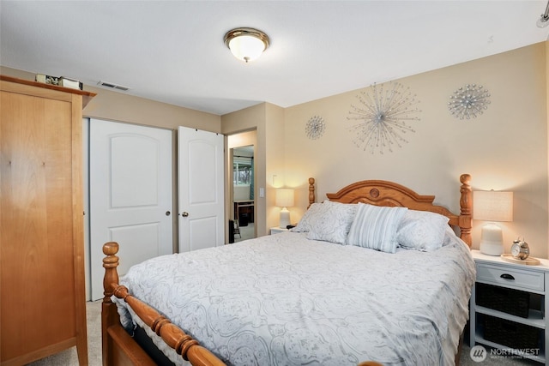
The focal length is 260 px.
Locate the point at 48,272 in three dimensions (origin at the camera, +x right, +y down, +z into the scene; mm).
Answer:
(-1526, 602, 1783)

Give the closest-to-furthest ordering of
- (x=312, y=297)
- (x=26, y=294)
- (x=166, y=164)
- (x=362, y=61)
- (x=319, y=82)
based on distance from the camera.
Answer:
1. (x=312, y=297)
2. (x=26, y=294)
3. (x=362, y=61)
4. (x=319, y=82)
5. (x=166, y=164)

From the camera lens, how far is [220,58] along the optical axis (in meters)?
2.28

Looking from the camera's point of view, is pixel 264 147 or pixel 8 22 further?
pixel 264 147

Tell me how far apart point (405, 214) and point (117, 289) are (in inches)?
85.6

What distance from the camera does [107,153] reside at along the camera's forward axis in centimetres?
299

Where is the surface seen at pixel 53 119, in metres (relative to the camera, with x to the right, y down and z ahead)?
(-1.51, -0.43, 1.80)

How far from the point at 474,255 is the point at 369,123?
1607 mm

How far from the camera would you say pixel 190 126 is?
377 centimetres

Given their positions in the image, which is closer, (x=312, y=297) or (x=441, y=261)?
(x=312, y=297)

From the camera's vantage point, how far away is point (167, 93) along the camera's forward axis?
3.12m

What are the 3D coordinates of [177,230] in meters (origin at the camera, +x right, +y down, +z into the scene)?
(-1.31, 0.64, 3.58)

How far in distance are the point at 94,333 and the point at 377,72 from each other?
11.6 ft

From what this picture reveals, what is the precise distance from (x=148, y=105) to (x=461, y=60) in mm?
3398

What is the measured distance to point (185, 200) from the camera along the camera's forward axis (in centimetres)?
350

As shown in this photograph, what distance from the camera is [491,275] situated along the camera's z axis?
1994mm

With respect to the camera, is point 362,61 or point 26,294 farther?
point 362,61

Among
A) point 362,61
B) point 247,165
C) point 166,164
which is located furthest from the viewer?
point 247,165

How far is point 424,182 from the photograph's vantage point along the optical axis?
262cm

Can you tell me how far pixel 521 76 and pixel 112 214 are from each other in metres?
4.12

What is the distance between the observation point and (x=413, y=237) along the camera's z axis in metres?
2.09

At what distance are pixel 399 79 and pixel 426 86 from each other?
0.93ft

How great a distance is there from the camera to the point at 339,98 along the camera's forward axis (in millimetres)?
3227
